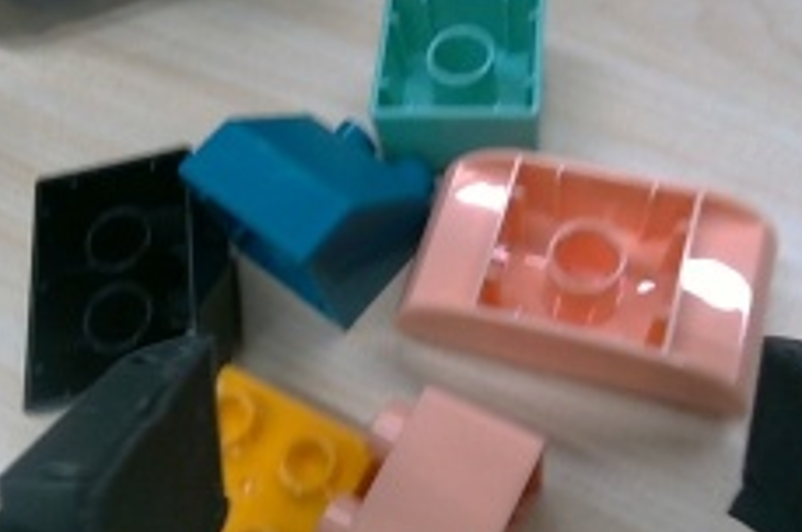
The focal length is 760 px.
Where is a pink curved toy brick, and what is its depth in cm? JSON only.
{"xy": [593, 271], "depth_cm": 13.3}
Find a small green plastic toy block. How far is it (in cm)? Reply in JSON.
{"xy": [457, 92], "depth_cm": 14.6}
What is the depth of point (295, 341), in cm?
15.3
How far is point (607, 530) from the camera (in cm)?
13.2
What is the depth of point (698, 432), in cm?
13.6
